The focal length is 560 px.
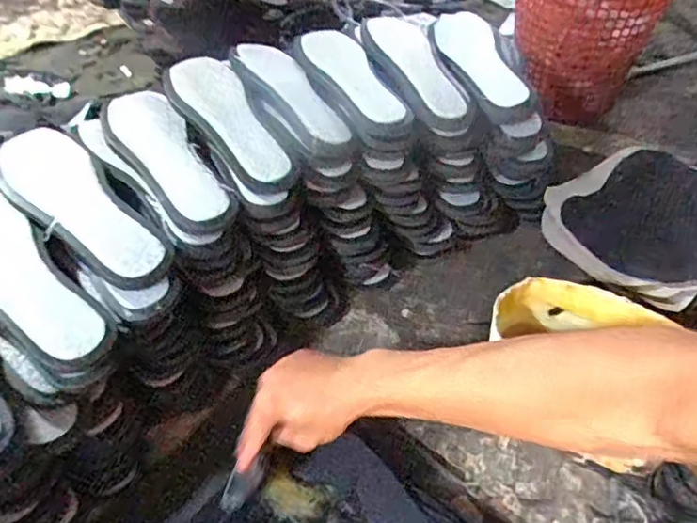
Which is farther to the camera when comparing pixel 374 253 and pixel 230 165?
pixel 374 253

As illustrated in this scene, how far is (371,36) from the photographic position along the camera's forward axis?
0.72 m

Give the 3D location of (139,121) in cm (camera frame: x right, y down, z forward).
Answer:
(-22.0, -14.7, 59.1)

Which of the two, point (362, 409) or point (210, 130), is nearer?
point (362, 409)

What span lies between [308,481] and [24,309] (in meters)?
0.29

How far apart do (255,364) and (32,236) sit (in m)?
0.27

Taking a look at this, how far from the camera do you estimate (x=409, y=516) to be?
0.50 metres

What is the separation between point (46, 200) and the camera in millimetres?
505

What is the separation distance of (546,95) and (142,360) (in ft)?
2.46

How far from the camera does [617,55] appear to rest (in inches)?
34.35

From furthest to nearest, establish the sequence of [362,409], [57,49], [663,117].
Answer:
[57,49] → [663,117] → [362,409]

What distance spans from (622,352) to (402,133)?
0.34 meters

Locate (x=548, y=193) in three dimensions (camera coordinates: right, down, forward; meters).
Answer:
(0.273, -0.093, 0.764)

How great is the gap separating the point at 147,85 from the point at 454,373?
861 mm

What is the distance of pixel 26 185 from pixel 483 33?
0.63m

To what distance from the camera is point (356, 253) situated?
0.68 meters

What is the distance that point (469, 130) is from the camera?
0.66 metres

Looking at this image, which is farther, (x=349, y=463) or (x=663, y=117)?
(x=663, y=117)

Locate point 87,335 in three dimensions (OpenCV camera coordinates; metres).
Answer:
(-0.212, 0.060, 0.455)

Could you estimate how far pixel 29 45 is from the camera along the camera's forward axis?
1.19 meters

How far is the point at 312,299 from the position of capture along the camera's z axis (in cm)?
68.3

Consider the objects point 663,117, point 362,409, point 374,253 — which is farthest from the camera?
point 663,117

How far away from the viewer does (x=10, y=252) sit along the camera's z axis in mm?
481
